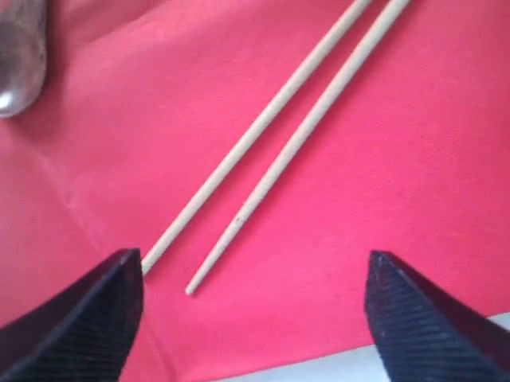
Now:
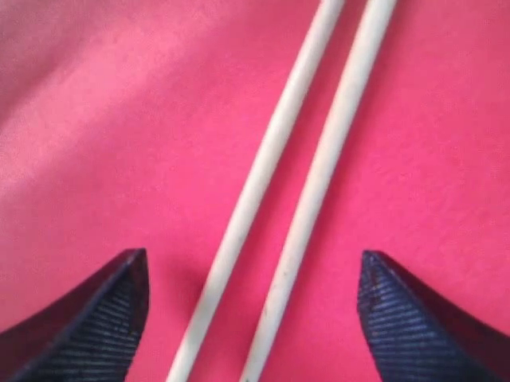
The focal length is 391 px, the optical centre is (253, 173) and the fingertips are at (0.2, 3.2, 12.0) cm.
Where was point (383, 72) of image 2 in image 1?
[380, 58]
